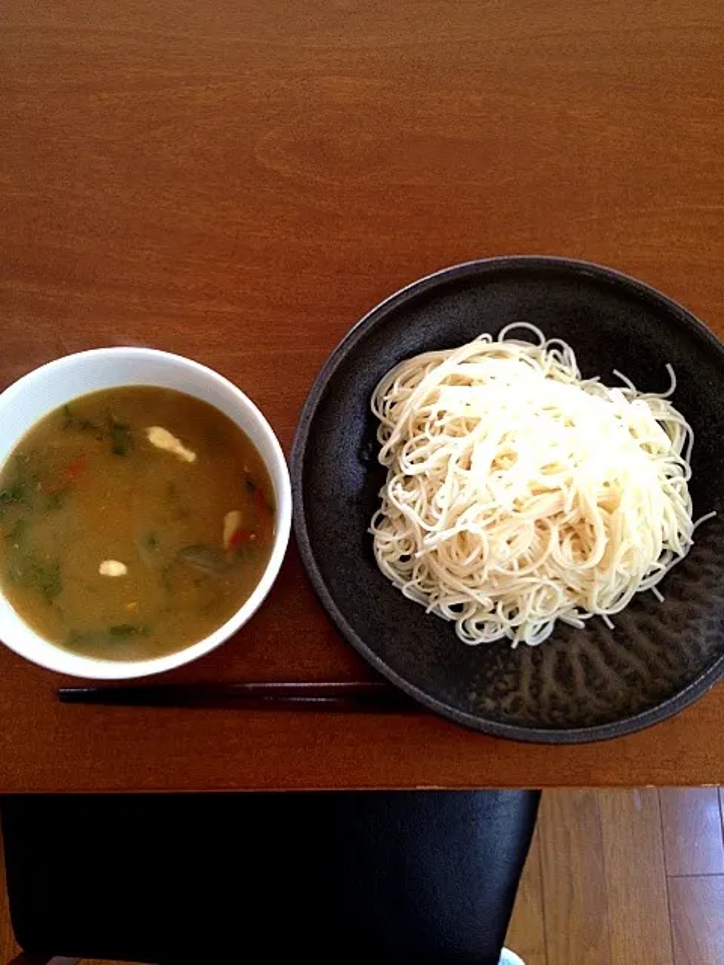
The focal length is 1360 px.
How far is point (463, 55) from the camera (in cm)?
79.9
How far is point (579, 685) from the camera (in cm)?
68.7
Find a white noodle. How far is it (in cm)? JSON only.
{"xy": [527, 486], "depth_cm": 72.7}
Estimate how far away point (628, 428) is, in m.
0.73
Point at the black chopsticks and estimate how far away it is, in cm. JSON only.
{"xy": [248, 695], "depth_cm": 71.1}
